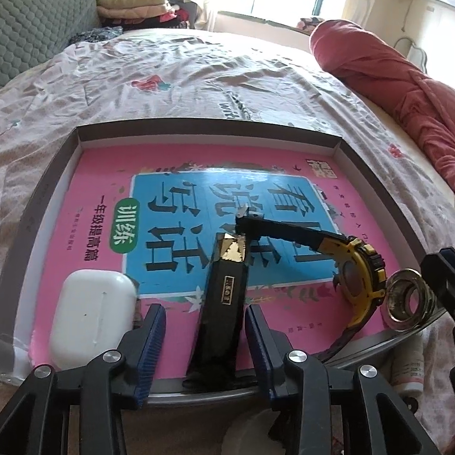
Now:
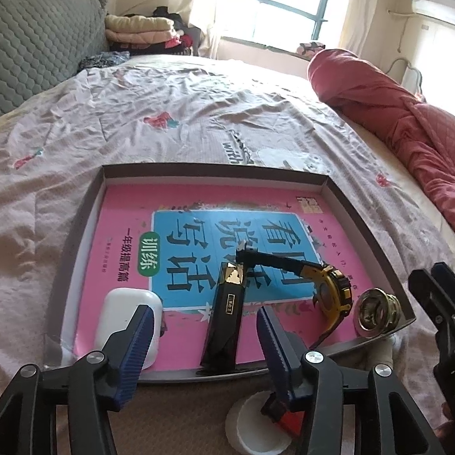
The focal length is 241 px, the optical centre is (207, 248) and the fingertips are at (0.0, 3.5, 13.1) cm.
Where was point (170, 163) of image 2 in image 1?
[156, 119]
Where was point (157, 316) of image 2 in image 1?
[128, 306]
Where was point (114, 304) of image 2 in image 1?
[71, 292]
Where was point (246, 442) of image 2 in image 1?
out of view
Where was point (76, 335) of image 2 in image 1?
[33, 332]
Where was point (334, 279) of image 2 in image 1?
[364, 256]
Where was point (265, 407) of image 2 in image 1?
[273, 430]
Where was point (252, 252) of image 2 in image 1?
[256, 219]
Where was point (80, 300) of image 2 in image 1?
[39, 286]
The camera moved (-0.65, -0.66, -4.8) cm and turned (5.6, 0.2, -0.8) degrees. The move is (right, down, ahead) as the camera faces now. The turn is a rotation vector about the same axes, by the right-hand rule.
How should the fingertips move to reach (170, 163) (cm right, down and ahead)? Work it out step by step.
In image 1: (156, 119)
Lens distortion: too large to triangulate
Depth ≈ 26.5 cm
Right of the camera ≈ -4.2 cm
Down from the camera ≈ -9.8 cm
Offset = (right, down, depth) − fingertips = (-4.2, -9.8, 26.5) − (0.0, 3.5, 13.1) = (-4.2, -13.3, 13.4) cm
Between the fingers? no
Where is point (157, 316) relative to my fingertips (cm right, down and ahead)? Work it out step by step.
In image 1: (128, 306)
Lens distortion: small
Corrected for the turn = (128, 306) rotated by (-5.6, -0.2, 0.8) degrees = (124, 331)
Shift in x = 124 − 157 = -33 px
Pixels from centre = 124 − 207 = -83 px
Depth = (focal length × move right − pixels from centre × move ahead) ÷ shift = (241 × (-0.65) − (-83) × (-4.8)) ÷ (-33) = (-156.65 − 398.4) ÷ (-33) = -555.05 ÷ (-33) = 16.8 cm
Right of the camera ≈ -3.6 cm
Down from the camera ≈ 4.9 cm
Offset = (right, down, depth) − fingertips = (-3.6, 4.9, 16.8) − (0.0, 3.5, 13.1) = (-3.6, 1.4, 3.7) cm
Between the fingers? no
